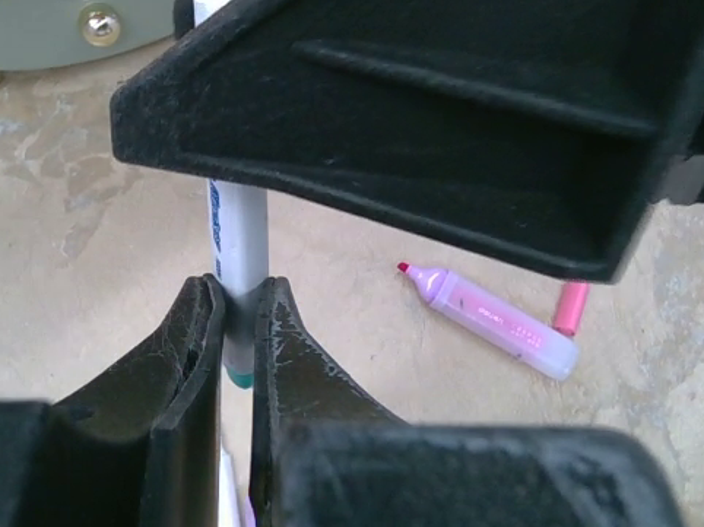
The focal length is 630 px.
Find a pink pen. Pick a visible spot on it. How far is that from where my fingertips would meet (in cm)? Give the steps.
Where the fingertips would meet: at (246, 289), depth ≈ 14.8 cm
Pink pen: at (525, 337), depth ≈ 32.9 cm
Ahead = object depth − fingertip depth = 32.9 − 14.8 = 18.1 cm
Right of the fingertips ≈ 13.8 cm
Down from the fingertips ≈ 5.5 cm
Distance = √(ahead² + right² + down²) = √(18.1² + 13.8² + 5.5²) = 23.4 cm
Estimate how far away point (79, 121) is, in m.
0.381
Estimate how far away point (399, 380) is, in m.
0.330
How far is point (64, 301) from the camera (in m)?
0.335
